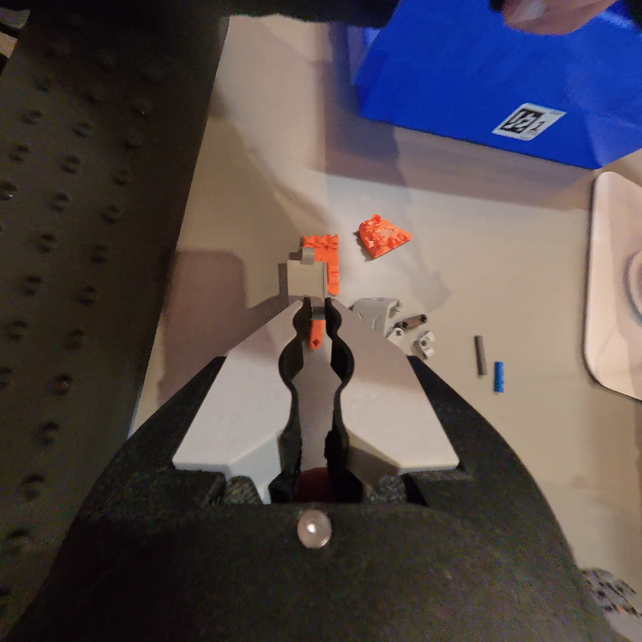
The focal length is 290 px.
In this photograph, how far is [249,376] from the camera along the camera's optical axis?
0.281 feet

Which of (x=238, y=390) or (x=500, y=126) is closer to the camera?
(x=238, y=390)

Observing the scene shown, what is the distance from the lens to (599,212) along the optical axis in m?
0.291

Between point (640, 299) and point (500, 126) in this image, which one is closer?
point (500, 126)

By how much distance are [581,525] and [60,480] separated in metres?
0.345

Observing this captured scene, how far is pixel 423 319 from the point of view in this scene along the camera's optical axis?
0.212 metres

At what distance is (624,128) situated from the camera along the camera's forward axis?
24.6 cm

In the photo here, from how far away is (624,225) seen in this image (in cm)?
29.8

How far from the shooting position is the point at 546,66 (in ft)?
0.628

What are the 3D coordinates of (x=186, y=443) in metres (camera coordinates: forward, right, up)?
(0.066, -0.031, -0.028)

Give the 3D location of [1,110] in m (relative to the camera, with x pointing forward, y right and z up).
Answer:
(0.147, -0.161, 0.106)

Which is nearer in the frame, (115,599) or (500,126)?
(115,599)

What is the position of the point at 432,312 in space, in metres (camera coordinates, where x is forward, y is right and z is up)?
(0.222, 0.085, 0.006)

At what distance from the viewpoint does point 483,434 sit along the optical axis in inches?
2.75

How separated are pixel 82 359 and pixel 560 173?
414 mm

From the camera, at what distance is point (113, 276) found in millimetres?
148

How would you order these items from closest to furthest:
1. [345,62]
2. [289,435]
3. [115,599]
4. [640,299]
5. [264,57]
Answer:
[115,599] → [289,435] → [264,57] → [345,62] → [640,299]

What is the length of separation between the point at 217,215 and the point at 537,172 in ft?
0.974

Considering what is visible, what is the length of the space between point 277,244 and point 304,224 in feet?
0.083

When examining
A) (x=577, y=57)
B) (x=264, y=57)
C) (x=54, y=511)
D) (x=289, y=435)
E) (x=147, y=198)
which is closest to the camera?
(x=289, y=435)

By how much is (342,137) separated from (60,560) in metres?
0.263

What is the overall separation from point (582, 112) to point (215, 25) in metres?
0.274

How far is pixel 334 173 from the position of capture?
8.65 inches
